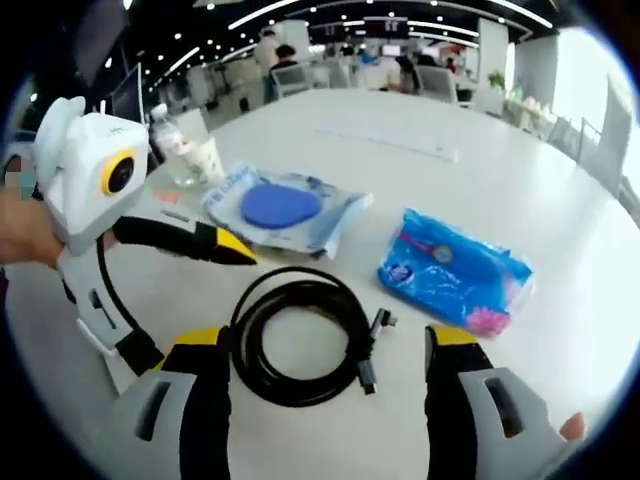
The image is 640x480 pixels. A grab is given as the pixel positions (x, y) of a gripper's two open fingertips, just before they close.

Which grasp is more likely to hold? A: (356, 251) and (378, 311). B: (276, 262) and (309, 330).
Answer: B

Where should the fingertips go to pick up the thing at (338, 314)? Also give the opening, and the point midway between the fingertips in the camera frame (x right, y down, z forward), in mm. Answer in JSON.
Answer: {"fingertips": [[299, 261], [305, 324]], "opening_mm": 62, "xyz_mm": [-19, 46, 176]}

